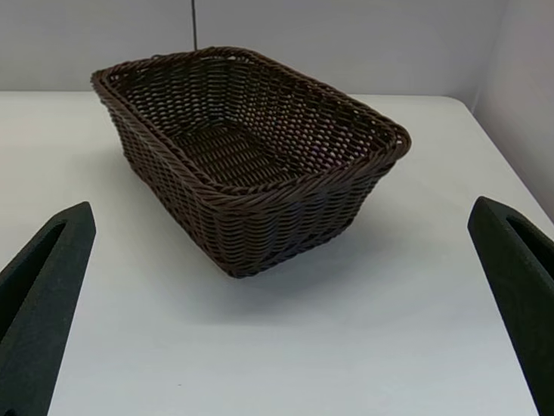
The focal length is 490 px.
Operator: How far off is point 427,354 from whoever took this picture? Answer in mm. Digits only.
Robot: 326
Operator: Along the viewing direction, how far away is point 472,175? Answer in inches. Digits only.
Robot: 20.6
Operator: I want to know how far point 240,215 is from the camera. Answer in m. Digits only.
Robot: 0.330
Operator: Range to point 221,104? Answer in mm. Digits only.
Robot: 585
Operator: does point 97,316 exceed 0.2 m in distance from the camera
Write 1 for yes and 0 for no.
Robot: 1
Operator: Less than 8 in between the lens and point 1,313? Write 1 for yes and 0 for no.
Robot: 1
